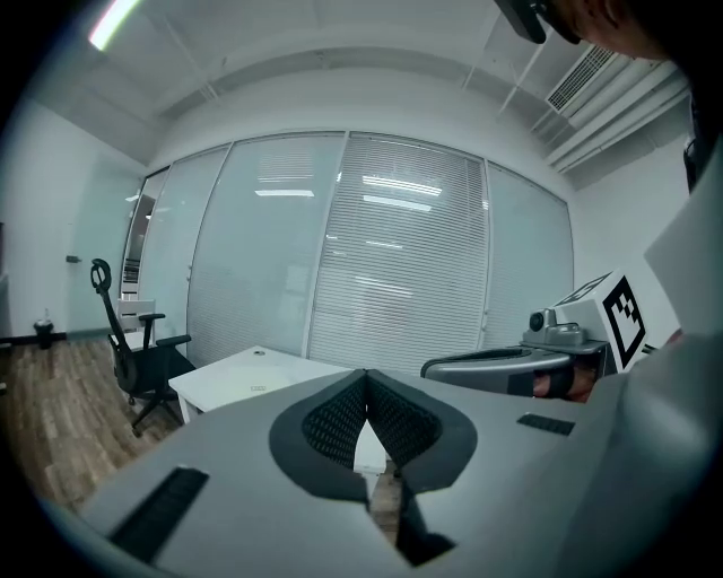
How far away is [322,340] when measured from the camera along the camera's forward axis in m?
0.973

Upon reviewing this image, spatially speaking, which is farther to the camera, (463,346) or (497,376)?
(463,346)

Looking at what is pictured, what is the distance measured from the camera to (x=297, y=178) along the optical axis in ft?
3.338

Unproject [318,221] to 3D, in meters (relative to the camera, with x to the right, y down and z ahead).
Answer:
(-0.274, -0.405, 1.002)

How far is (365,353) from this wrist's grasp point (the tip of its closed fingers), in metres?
0.918

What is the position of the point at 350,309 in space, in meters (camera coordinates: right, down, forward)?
(-0.066, 0.133, 0.977)

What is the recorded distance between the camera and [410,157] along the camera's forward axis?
1.016m

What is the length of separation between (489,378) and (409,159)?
1.359m

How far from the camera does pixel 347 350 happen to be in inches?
38.03

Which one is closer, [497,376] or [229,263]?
[497,376]

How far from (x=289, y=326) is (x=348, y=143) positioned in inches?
52.68

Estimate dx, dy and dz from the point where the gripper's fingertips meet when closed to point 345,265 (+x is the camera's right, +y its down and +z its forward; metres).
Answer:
(-0.108, -0.178, 0.880)

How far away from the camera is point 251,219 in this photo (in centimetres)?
101.2

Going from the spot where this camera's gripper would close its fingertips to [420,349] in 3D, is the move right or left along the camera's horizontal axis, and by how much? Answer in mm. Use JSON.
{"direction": "right", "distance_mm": 342}

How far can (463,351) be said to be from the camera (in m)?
0.946

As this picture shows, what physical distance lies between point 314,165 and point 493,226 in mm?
1305

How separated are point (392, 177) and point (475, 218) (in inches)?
24.39

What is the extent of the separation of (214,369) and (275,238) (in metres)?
0.810

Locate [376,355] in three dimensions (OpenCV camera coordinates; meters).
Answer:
(0.085, 0.402, 0.960)

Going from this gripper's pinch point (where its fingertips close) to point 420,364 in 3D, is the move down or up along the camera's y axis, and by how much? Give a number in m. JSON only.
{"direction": "down", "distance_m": 0.414}

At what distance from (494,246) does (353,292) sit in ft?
3.241

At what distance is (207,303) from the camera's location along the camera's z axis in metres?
0.996

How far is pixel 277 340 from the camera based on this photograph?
97.9 cm

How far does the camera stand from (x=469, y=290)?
0.965 metres

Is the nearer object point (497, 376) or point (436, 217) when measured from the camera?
point (497, 376)
